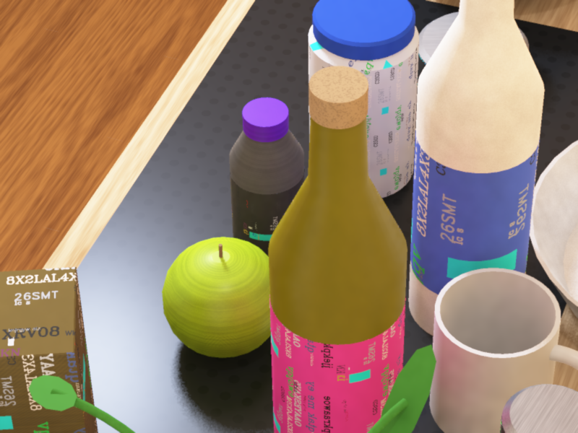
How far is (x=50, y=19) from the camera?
2.59 meters

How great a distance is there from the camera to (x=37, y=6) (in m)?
2.61

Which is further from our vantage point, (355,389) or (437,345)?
(437,345)

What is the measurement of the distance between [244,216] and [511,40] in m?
0.25

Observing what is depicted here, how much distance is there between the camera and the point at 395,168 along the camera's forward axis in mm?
1279

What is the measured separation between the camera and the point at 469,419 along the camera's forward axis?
1.11 metres

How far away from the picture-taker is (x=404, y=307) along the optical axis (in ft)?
3.32

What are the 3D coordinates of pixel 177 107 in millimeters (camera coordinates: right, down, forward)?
(-85, -83, 1379)

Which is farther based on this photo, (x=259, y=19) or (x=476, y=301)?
(x=259, y=19)

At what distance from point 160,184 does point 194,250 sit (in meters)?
0.16

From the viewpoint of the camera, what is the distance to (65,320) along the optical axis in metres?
0.99

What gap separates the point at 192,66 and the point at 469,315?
1.230 ft

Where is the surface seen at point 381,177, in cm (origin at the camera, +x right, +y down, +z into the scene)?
(6.5, -2.8, 127.7)

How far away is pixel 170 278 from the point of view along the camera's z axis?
116.1 centimetres

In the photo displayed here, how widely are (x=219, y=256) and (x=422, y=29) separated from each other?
14.70 inches

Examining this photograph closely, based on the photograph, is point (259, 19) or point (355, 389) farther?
point (259, 19)

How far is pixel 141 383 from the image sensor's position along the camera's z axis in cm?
117.2
